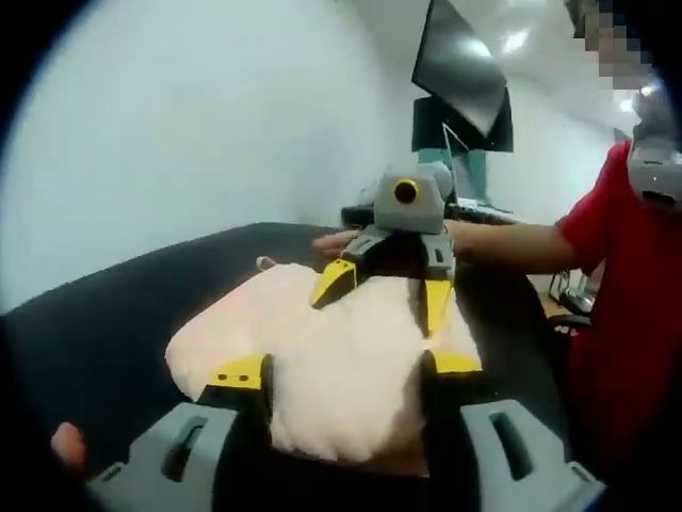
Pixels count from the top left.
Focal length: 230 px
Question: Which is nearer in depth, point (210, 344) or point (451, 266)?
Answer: point (210, 344)

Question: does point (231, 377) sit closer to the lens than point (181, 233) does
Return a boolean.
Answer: true

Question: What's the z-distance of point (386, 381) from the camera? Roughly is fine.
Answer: 4 inches

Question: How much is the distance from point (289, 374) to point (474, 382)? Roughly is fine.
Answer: 4 inches

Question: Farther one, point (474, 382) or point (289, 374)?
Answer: point (289, 374)

